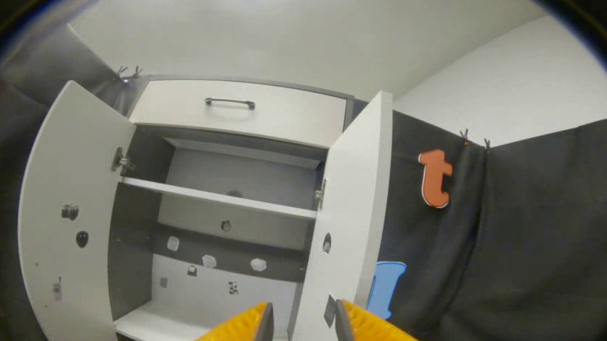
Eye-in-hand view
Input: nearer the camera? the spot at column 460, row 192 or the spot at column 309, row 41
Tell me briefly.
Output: It's the spot at column 460, row 192.
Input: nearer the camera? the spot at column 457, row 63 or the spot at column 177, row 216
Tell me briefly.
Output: It's the spot at column 177, row 216.
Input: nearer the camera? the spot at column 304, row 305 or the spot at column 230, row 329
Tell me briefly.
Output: It's the spot at column 230, row 329.
